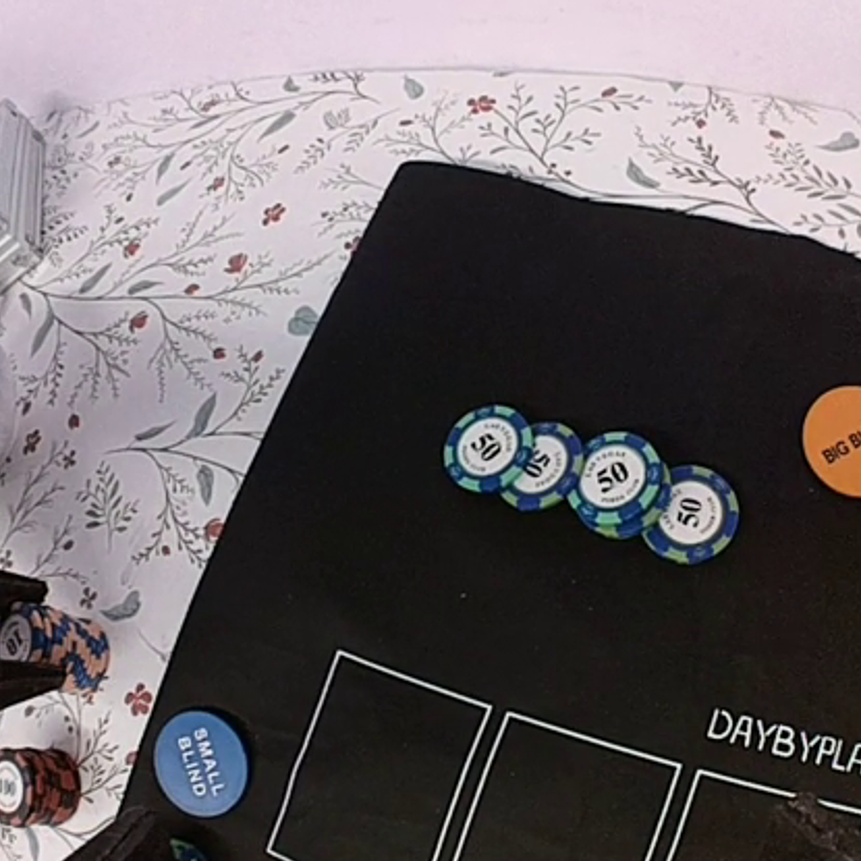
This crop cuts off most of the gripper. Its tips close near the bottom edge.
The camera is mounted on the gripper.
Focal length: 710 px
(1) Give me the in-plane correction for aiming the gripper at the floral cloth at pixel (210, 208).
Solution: You'd go 0.166 metres left and 0.076 metres up.
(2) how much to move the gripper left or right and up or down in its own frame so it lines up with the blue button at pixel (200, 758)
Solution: Move the gripper 0.116 metres left and 0.141 metres down.
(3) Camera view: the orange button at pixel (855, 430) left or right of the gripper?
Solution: Going by the photo, right.
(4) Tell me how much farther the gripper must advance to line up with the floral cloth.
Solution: The floral cloth is 0.405 metres ahead.
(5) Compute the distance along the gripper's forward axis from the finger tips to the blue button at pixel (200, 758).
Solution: That'd be 0.145 metres.
